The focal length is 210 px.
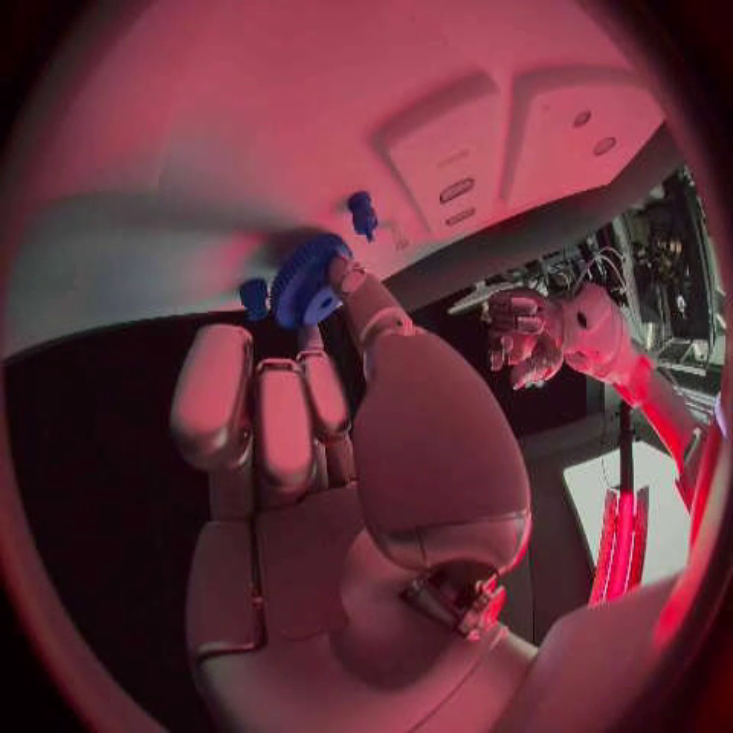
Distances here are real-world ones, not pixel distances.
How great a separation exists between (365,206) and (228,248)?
0.08 meters

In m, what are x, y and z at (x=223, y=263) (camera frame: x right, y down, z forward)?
(-0.082, -0.049, 0.100)

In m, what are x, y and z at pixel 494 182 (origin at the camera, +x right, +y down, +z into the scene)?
(0.085, -0.094, 0.095)

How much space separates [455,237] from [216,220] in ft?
0.67

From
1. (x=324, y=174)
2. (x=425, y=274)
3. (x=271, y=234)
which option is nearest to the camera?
(x=324, y=174)

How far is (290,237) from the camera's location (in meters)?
0.11

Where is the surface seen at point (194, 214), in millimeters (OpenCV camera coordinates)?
(-70, -51, 60)

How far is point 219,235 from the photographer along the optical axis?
0.261 feet

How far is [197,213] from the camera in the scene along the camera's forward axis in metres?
0.06

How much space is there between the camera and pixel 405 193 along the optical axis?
103 millimetres

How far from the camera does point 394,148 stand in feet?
0.21

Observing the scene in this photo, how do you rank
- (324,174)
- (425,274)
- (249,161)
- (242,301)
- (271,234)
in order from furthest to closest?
(425,274) → (242,301) → (271,234) → (324,174) → (249,161)

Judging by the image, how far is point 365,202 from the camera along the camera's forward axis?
0.10 meters

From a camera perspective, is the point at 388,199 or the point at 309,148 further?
the point at 388,199

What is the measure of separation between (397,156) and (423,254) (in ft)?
0.49

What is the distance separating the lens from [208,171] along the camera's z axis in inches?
1.89

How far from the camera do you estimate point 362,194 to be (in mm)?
95

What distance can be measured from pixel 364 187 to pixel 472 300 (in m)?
1.53

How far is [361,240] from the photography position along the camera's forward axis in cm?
14.2

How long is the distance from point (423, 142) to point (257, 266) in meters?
0.11

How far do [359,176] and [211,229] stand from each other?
7.4 cm

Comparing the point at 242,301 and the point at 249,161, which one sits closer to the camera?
the point at 249,161

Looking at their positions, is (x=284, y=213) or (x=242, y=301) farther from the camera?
(x=242, y=301)
